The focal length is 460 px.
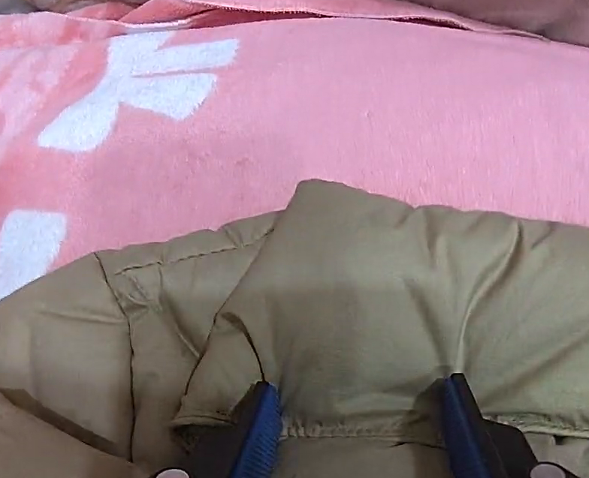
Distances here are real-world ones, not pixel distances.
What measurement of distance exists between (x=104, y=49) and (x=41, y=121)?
65 mm

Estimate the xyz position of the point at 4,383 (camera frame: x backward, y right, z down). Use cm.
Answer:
(-11.3, -8.7, 4.0)

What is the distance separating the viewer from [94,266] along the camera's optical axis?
0.140 meters

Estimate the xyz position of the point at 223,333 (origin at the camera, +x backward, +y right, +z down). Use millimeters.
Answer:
(-121, -19, 25)

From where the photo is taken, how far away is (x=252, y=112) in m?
0.205

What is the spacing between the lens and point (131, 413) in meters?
0.116

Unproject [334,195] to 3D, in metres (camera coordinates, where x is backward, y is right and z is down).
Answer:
(-0.138, 0.012, -0.013)

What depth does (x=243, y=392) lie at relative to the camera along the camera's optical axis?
11.1 cm

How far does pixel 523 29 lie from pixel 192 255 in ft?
0.849

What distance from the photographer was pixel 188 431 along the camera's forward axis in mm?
109

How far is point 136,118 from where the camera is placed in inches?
8.29

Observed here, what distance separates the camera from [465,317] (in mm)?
110

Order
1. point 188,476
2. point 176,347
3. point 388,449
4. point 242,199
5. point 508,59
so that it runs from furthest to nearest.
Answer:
point 508,59, point 242,199, point 176,347, point 388,449, point 188,476

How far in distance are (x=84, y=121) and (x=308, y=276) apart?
0.532 ft

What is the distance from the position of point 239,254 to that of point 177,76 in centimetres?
13.3

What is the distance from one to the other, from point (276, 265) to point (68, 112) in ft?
0.552

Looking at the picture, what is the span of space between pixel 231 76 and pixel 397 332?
0.536 feet

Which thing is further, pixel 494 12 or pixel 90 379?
pixel 494 12

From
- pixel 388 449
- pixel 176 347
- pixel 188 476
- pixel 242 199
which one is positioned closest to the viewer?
pixel 188 476

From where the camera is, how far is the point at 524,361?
0.337ft

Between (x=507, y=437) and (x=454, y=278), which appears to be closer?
(x=507, y=437)

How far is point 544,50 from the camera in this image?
9.17 inches
